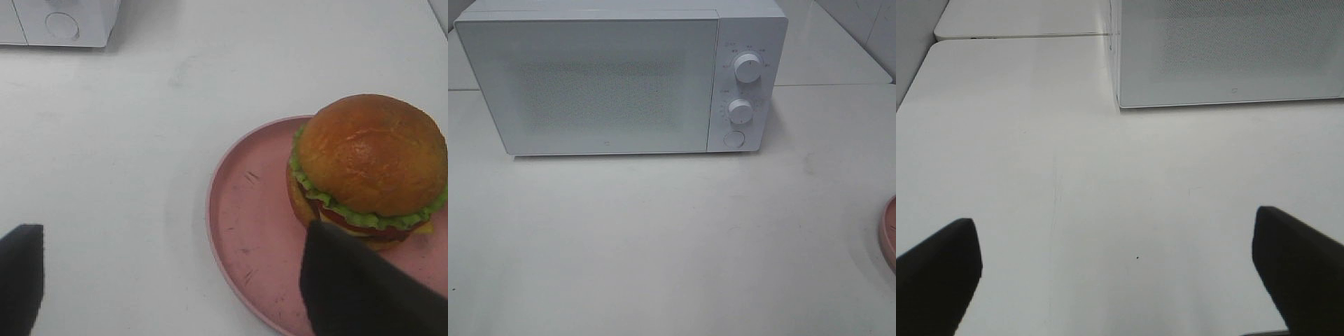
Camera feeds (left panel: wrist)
The burger at pixel (369, 169), left of the hand or right of it?
=> Right.
Along the line the hand is pointing, how far ahead of the fingertips does the pink plate at pixel (255, 227) lie? Roughly is fine.
=> 226 millimeters.
What is the remaining forward travel for the fingers to reach the burger at pixel (369, 169)? Roughly is fine.
=> 173 millimeters.
How much do the fingers need to go left or right to get in line with the pink plate at pixel (255, 227)? Roughly is fine.
=> Right 73 millimeters.
